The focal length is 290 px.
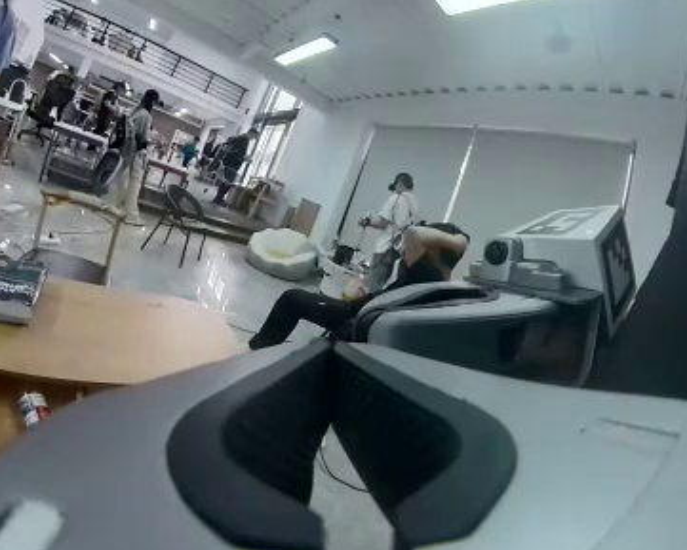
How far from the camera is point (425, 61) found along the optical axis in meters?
2.555

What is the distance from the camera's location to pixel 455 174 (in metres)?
3.291

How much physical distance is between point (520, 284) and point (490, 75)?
10.969 feet

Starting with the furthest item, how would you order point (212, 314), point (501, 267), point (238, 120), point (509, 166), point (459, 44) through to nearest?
point (238, 120) > point (509, 166) > point (459, 44) > point (212, 314) > point (501, 267)

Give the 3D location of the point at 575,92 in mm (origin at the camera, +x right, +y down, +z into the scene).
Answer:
(2400, -1668, 2054)

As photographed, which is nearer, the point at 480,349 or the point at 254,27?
the point at 480,349

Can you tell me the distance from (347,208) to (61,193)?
4.002 m

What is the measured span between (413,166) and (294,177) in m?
2.574

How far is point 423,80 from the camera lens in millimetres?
2995

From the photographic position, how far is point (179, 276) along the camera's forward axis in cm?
238.5

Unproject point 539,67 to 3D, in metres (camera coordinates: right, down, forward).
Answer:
(1.903, -1.812, 1.934)

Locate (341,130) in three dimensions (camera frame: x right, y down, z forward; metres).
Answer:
(-0.014, -2.488, 4.518)

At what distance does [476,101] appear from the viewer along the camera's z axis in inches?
113.57

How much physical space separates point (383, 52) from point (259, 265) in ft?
9.791

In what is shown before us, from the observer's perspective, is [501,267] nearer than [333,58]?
Yes

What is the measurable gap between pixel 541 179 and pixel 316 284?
9.595ft

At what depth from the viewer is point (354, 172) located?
4.414 metres

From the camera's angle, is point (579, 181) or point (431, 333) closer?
point (431, 333)

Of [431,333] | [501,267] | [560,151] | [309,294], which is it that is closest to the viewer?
[431,333]

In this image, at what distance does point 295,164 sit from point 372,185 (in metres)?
1.925

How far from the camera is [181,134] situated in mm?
4267

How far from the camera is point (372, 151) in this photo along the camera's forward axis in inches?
168.91

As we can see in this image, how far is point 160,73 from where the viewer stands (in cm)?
362.8
